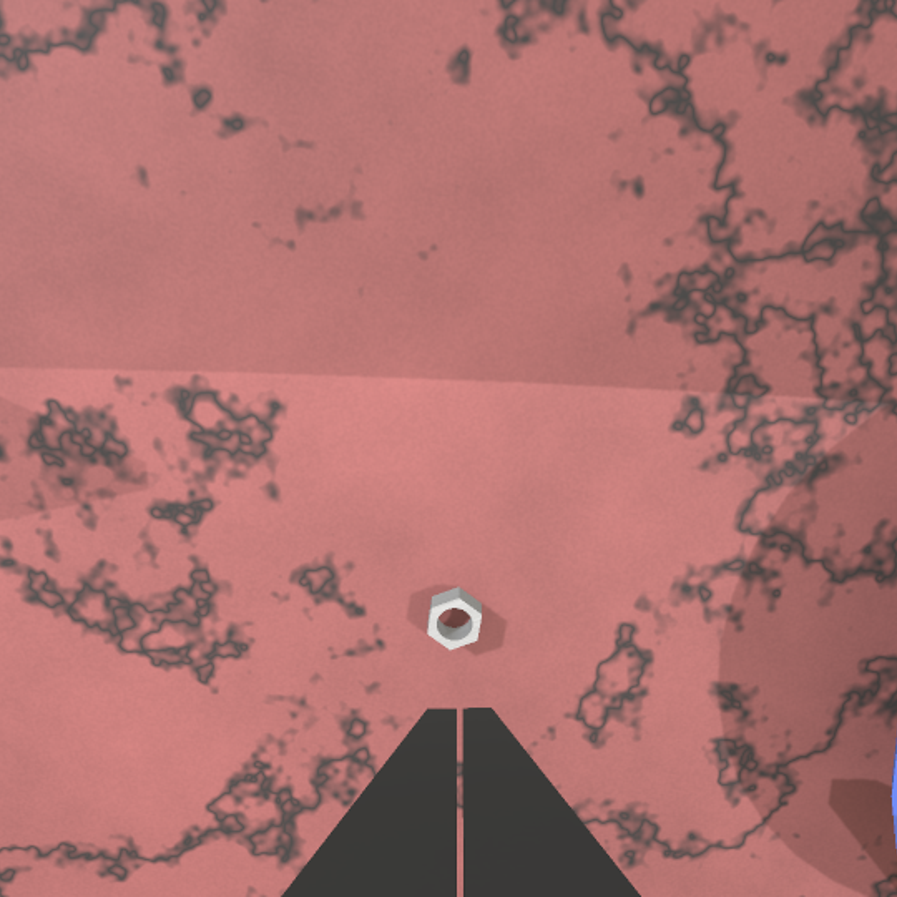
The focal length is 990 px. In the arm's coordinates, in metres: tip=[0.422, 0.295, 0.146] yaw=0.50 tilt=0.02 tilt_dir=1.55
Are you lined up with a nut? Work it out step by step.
Nut: pixel (459, 633)
Where the gripper would land: (455, 511)
Gap right in the picture ≈ 0.000 m
Gap up in the picture ≈ -0.024 m
Picture right, in the arm's axes = (cos(yaw), sin(yaw)) = (cos(0.50), sin(0.50)) = (0.878, 0.479)
Picture up, in the arm's axes = (-sin(yaw), cos(yaw)) = (-0.479, 0.878)
Move = gap right · picture right + gap up · picture up = 0.000 · (0.878, 0.479) + (-0.024) · (-0.479, 0.878) = (0.011, -0.021) m
New position = tip + move = (0.422, 0.295) + (0.011, -0.021) = (0.433, 0.274) m
Length of the move = √(0.011² + (-0.021)²) = 0.024 m
Lined up (within 0.02 m)? 0.024 ≥ 0.02, so no
